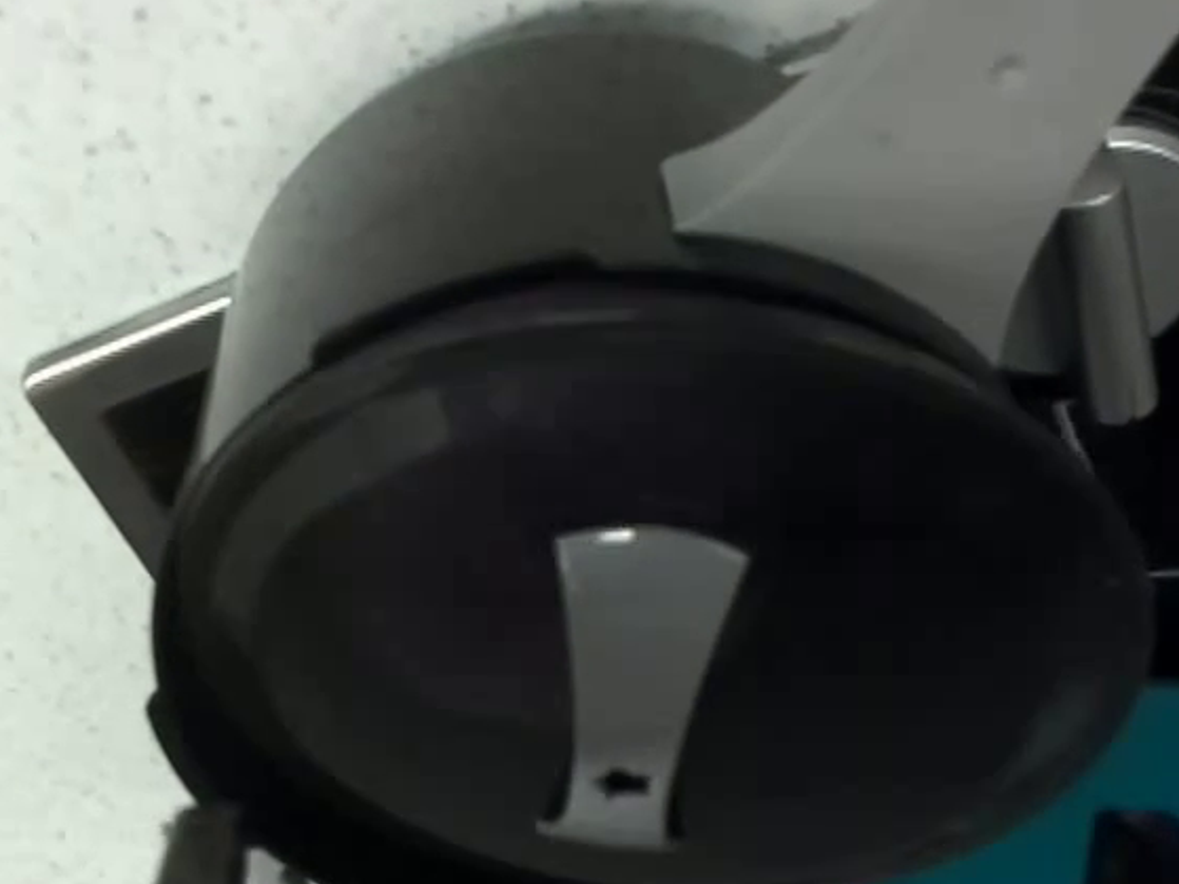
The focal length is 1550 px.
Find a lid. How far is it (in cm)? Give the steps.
Location: (656, 587)
Edge pixels: (156, 635), (1141, 570)
Size in pixels = √((1141 - 156)² + (635 - 570)²) = 987 px
True size ≈ 11.0 cm
Depth = focal length · true size / size in pixels = 1550 · 11.0 / 987 = 17.3 cm
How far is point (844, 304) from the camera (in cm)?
15.5
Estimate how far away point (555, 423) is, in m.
0.15
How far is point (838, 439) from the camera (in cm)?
15.2
